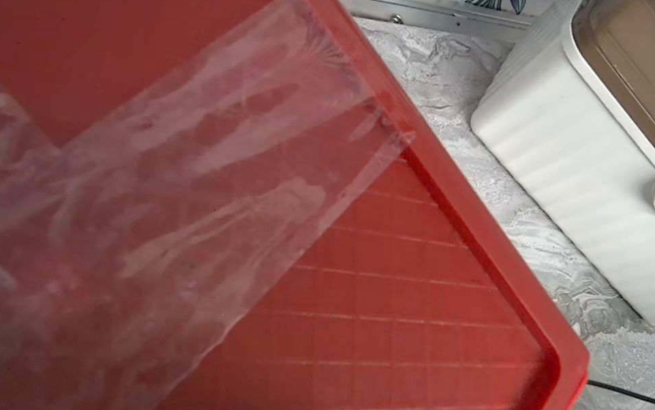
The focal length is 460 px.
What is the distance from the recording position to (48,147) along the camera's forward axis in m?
0.091

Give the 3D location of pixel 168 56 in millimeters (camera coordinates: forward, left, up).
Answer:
(106, 33, 29)

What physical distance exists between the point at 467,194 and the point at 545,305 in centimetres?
3.8

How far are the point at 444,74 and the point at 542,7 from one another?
0.196 meters

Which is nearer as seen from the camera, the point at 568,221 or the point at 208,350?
the point at 208,350

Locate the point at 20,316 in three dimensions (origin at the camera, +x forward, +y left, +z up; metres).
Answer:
(0.081, 0.051, -0.018)

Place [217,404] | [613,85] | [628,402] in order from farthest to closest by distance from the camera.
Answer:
[628,402], [613,85], [217,404]

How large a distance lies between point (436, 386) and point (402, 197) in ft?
0.147

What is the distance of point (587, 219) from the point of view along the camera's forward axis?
0.422 m

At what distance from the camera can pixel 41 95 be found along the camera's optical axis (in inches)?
3.68

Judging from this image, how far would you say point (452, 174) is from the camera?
5.02 inches

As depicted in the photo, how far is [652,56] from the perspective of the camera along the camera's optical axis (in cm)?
31.4

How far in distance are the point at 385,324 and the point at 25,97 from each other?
3.21 inches

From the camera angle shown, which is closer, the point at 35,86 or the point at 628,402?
the point at 35,86

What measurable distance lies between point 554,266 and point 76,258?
17.61 inches

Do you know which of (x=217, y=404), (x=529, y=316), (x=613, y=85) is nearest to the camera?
(x=217, y=404)

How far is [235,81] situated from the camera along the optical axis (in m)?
0.110

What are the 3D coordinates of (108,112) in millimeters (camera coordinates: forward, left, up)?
(97, 42, 16)

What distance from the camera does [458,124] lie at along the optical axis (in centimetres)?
44.0

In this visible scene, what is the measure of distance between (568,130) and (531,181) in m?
0.068

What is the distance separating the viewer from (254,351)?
9.2 centimetres

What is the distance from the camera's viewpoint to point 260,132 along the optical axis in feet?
0.356
